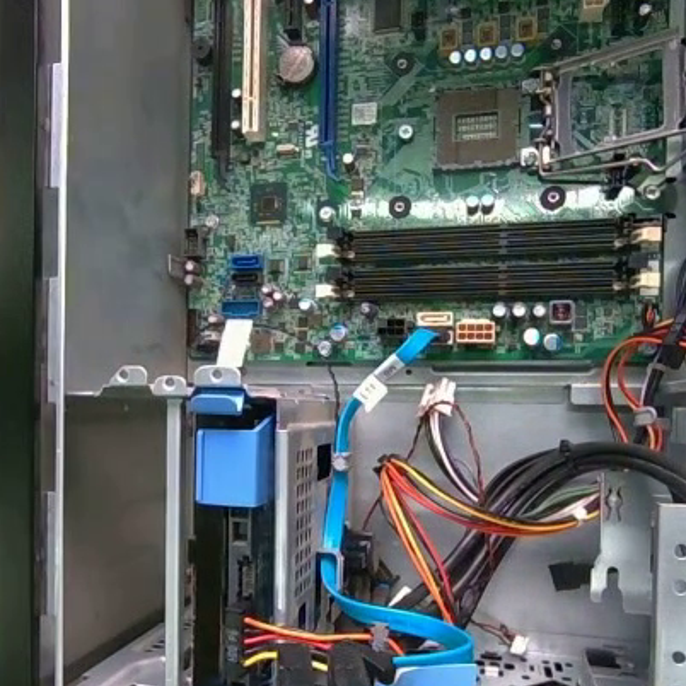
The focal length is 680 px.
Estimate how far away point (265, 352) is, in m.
0.377
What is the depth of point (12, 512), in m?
0.241
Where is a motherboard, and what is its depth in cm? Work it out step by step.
Position in the image: (447, 164)
Endpoints: (190, 179), (669, 179)
Size in the image = 669 - 190 = 479 px
Physical size ≈ 24.7 cm
Distance = focal length × physical size / size in the image = 680 × 24.7 / 479 = 35.1 cm
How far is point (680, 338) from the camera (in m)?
0.283
